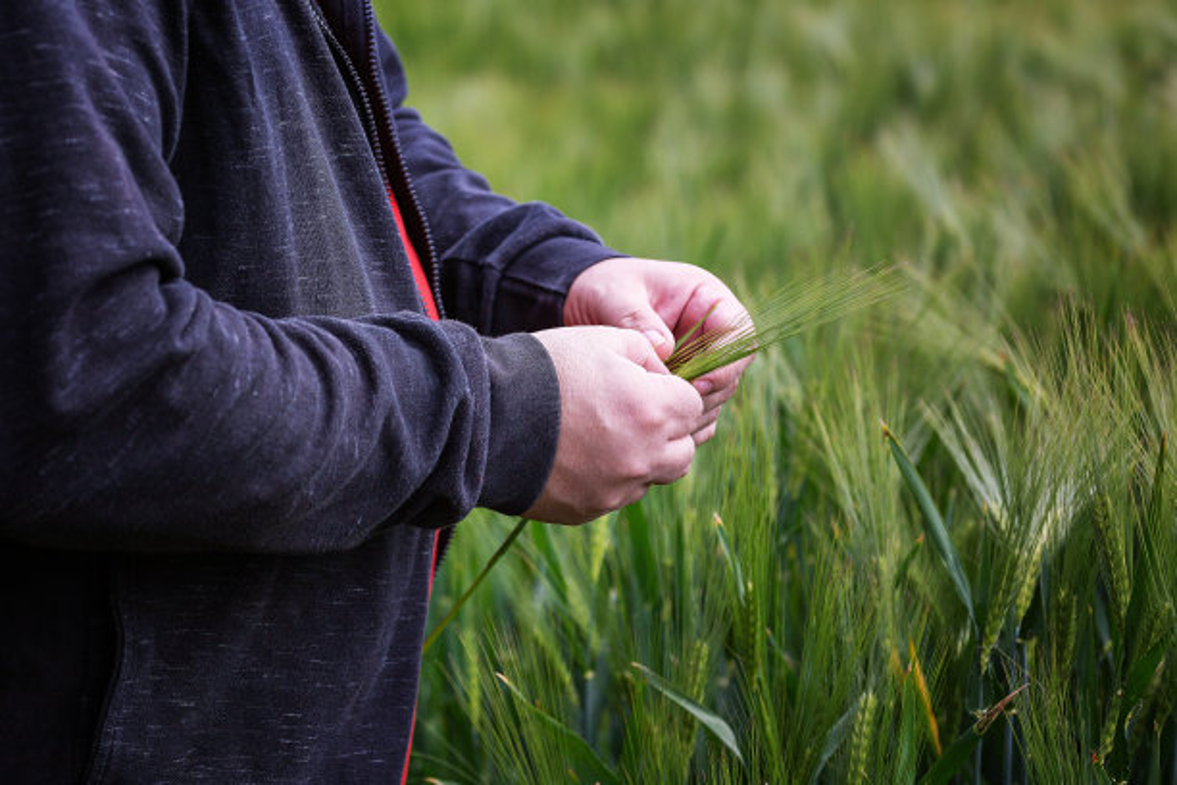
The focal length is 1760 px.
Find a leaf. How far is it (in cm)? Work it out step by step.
Location: (931, 522)
Edges: (885, 424), (976, 626)
Apparent size = √((976 - 885)² + (626 - 424)²) = 222 px
True size ≈ 13.9 cm
Depth = focal length · true size / apparent size = 1760 · 13.9 / 222 = 110.2 cm
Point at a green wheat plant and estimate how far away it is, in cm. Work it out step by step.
Location: (739, 347)
Edges: (424, 647), (893, 270)
Apparent size = √((893 - 424)² + (647 - 270)²) = 602 px
True size ≈ 35.5 cm
Depth = focal length · true size / apparent size = 1760 · 35.5 / 602 = 103.8 cm
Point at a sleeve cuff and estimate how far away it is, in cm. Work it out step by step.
Location: (520, 424)
Edges: (514, 514), (524, 333)
Apparent size = √((524 - 514)² + (514 - 333)²) = 181 px
True size ≈ 9.1 cm
Depth = focal length · true size / apparent size = 1760 · 9.1 / 181 = 88.5 cm
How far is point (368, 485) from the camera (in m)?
0.840
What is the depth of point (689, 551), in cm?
118.7
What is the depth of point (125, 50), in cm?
78.3
